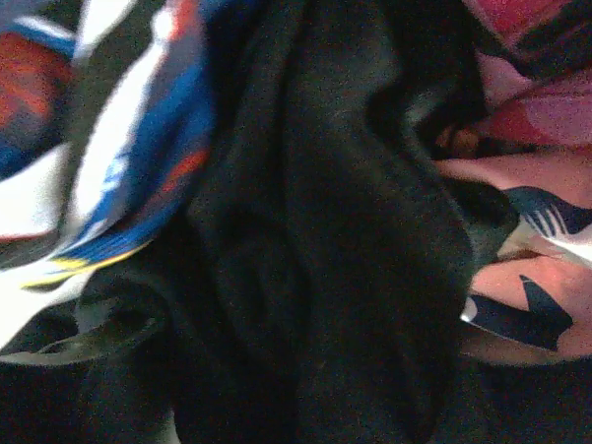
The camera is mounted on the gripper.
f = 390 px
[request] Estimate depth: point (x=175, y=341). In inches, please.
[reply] 3.1 in from the camera.
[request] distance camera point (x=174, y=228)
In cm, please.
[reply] Close to 9.3 cm.
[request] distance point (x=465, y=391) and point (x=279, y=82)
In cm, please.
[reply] 6.3 cm or so.
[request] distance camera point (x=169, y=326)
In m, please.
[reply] It's about 0.085 m away.
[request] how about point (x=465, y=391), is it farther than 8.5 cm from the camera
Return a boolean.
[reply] False
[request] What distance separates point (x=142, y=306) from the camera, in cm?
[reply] 8.8 cm.
